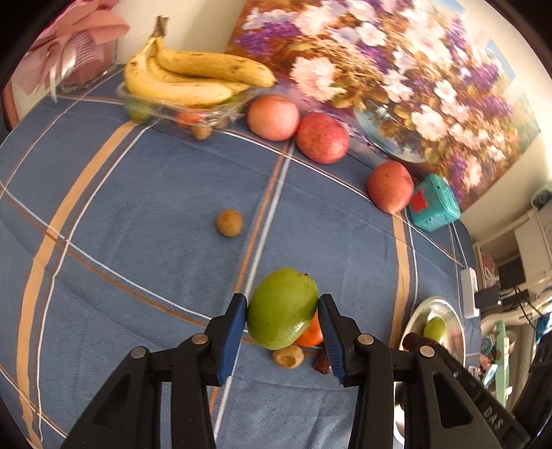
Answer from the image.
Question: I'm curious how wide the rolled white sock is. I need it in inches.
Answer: Not in the image.

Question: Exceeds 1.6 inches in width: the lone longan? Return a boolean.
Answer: False

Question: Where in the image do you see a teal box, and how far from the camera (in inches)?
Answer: column 435, row 204, 11.1 inches

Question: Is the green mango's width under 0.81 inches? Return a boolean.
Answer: False

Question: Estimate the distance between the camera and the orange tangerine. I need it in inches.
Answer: About 6.6 inches.

